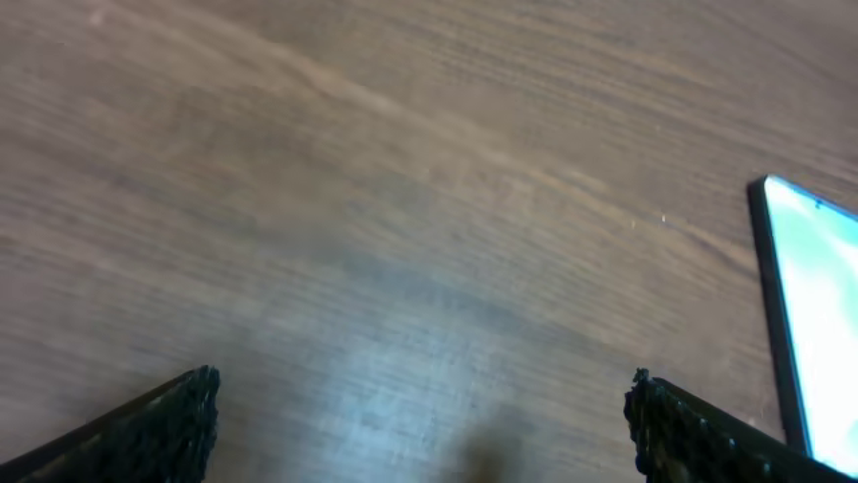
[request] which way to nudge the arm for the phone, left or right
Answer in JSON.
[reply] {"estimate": "right"}
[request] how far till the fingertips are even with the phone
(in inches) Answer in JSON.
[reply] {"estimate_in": 4.9}
